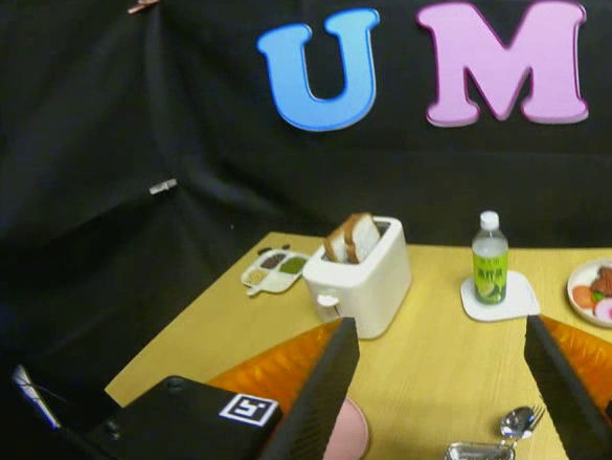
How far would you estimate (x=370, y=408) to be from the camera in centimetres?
45.4

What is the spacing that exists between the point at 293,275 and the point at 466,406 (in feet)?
1.807

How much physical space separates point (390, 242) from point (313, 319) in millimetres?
253

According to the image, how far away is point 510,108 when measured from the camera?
0.531 meters

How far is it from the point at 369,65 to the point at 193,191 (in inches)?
32.83

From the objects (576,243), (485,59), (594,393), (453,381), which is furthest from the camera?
(576,243)

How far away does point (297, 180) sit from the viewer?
0.943 meters

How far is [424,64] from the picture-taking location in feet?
1.885

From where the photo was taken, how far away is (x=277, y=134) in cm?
88.8

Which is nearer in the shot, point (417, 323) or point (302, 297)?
point (417, 323)

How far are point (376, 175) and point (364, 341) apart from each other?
0.436 metres

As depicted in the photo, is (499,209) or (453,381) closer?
(453,381)

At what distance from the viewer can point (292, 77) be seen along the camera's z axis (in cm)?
75.6

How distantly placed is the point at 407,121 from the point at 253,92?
1.427 ft

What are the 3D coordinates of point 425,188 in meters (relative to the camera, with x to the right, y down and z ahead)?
(0.270, -0.110, 0.744)

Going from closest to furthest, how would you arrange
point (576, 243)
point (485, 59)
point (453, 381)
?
1. point (453, 381)
2. point (485, 59)
3. point (576, 243)

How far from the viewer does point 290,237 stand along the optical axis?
3.623 ft

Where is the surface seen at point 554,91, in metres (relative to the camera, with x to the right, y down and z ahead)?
(0.440, -0.298, 0.459)

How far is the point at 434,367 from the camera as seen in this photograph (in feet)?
1.595

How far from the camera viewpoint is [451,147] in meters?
0.650

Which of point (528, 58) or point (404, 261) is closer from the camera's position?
point (528, 58)

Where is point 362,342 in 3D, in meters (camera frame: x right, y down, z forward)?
(0.087, 0.234, 0.594)

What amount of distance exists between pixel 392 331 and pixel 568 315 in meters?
0.325
